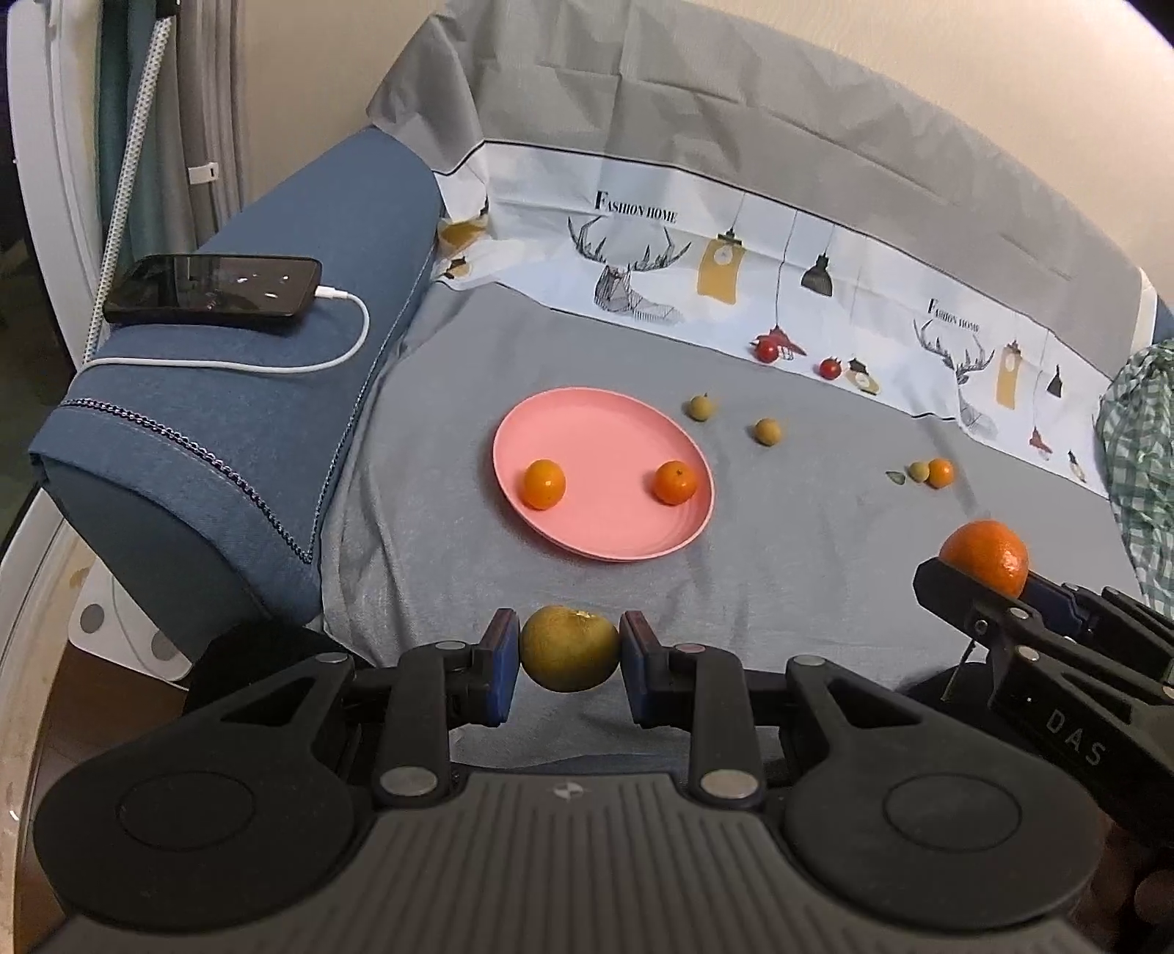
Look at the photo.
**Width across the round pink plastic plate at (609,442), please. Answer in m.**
0.200 metres.

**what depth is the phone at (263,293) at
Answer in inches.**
12.2 inches.

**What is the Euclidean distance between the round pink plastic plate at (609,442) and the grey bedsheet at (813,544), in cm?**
22.5 centimetres.

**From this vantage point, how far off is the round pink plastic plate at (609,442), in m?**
0.521 metres.

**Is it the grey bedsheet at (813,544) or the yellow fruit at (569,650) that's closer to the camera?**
The yellow fruit.

